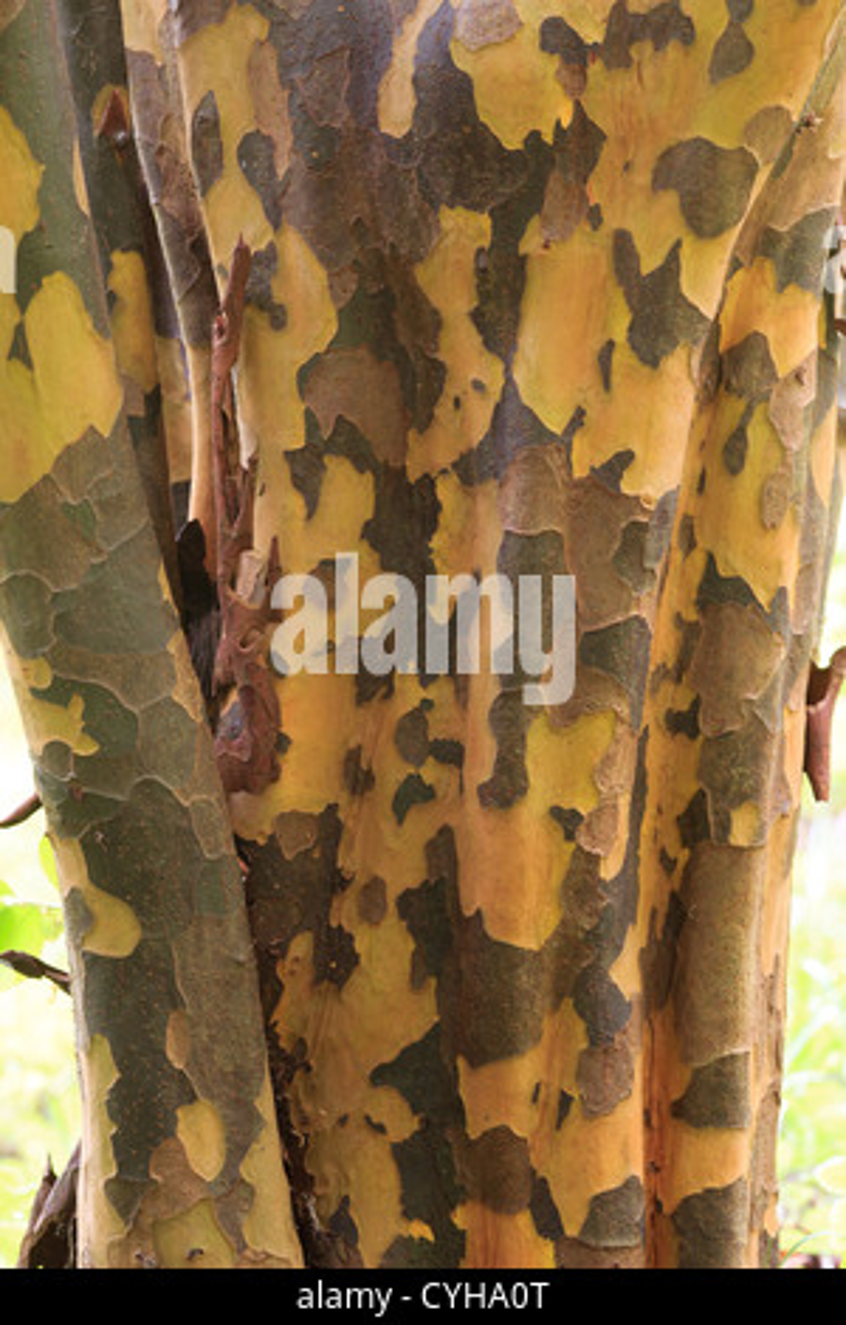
Prompt: I want to know how far the spot at pixel (728,170) is from the camera.
Options: 33.0 inches | 11.7 inches | 19.7 inches
Response: 33.0 inches

Prompt: What's the range from the camera to the flaking bark piece at (229,556)?
Options: 16.3 inches | 34.7 inches | 7.7 inches
Response: 34.7 inches

Prompt: Range to the spot at pixel (131,807)?
Options: 62.6 inches | 121.4 inches | 32.2 inches
Response: 32.2 inches

Prompt: Distance of the spot at pixel (131,807) relative to the flaking bark piece at (229,556)?
Options: 4.7 inches | 2.6 inches
Response: 4.7 inches

Prompt: How far into the scene is the spot at pixel (743,680), counting from the camera?
Options: 243.1 inches | 35.2 inches | 67.1 inches | 127.7 inches
Response: 35.2 inches

